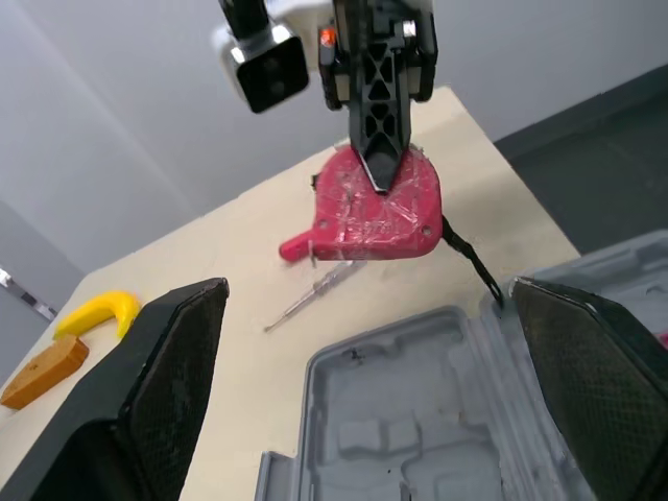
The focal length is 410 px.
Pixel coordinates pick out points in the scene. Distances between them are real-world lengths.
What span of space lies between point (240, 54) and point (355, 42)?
63 millimetres

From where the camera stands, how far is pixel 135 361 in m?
0.064

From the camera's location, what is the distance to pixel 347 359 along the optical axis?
294mm

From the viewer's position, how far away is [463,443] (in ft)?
0.703

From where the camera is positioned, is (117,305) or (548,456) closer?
(548,456)

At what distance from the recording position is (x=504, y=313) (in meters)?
0.253

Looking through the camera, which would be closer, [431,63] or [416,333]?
[431,63]

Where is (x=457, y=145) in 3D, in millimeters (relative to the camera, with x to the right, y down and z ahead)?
(136, -120, 462)

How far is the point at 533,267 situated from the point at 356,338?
0.439ft

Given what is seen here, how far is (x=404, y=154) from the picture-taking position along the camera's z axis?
0.645ft

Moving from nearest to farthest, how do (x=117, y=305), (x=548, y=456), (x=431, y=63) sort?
(x=548, y=456), (x=431, y=63), (x=117, y=305)

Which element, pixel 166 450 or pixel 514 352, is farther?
pixel 514 352

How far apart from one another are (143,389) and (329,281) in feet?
1.103

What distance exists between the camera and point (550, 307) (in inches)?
3.40

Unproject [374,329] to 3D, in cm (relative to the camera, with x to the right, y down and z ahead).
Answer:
(2.6, 5.5, 29.2)

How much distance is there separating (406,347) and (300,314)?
13.6 centimetres

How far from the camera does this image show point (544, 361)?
9.0 cm

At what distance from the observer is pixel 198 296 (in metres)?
0.084

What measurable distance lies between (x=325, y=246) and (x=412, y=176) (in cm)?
5.3

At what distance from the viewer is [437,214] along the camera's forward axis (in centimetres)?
18.5

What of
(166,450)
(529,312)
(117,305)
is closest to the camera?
(166,450)

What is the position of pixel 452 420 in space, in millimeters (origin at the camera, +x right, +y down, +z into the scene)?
(64, 93, 225)
